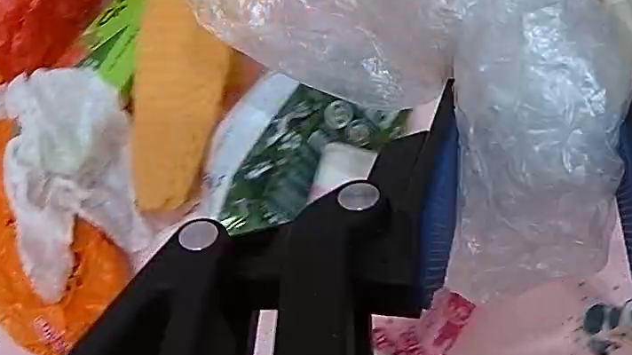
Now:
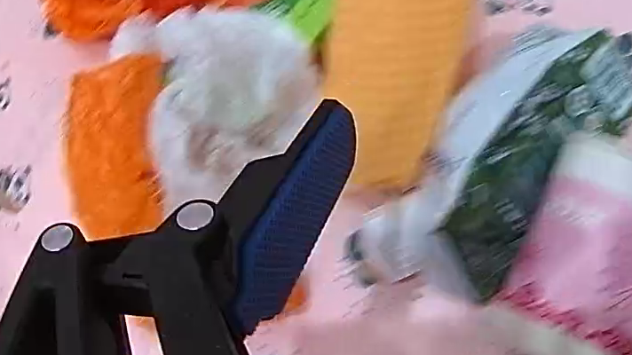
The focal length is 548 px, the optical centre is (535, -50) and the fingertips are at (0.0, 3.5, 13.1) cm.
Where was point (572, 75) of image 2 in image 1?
[324, 92]
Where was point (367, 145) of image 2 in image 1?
[161, 173]
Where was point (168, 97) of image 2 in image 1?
[11, 151]
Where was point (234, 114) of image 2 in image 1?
[62, 159]
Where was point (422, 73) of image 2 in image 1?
[196, 103]
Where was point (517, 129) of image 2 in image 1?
[275, 145]
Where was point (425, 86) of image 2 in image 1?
[197, 114]
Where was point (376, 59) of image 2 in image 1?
[166, 96]
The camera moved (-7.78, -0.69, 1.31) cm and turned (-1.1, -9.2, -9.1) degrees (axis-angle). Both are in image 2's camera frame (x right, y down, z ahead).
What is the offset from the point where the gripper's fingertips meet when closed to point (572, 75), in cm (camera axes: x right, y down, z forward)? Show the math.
Same point in image 1: (324, 92)
Lens distortion: too large to triangulate
Estimated depth ~ 22.0 cm
Right of the camera = (x - centre x) * depth / focal length = (572 - 535) * 22.0 / 548 = 1.5 cm
Down from the camera = (y - centre y) * depth / focal length = (75 - (-50)) * 22.0 / 548 = 5.0 cm
From the fingertips = (right, down, depth) - fingertips = (1.5, 5.0, 22.0) - (0.0, 3.5, 13.1) = (1.5, 1.5, 8.9) cm
Between the fingers? no
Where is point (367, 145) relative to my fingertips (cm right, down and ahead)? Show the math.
Same point in image 1: (161, 173)
Lens distortion: too large to triangulate
Estimated depth ~ 19.0 cm
Right of the camera ~ -6.3 cm
Down from the camera ~ 7.4 cm
From the fingertips = (right, down, depth) - fingertips = (-6.3, 7.4, 19.0) - (0.0, 3.5, 13.1) = (-6.3, 3.9, 5.9) cm
Between the fingers? no
